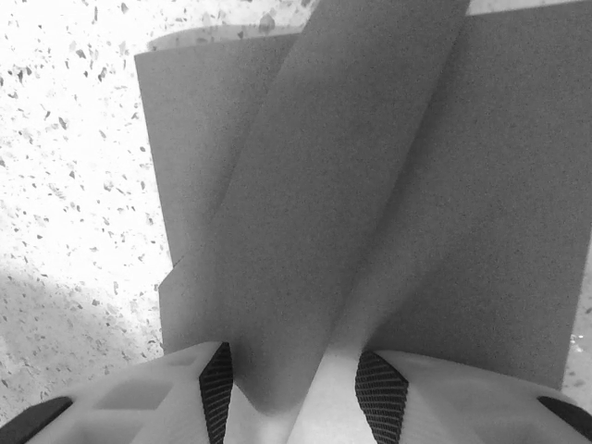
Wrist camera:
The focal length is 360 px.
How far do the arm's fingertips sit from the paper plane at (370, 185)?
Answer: The gap is 1.9 inches.
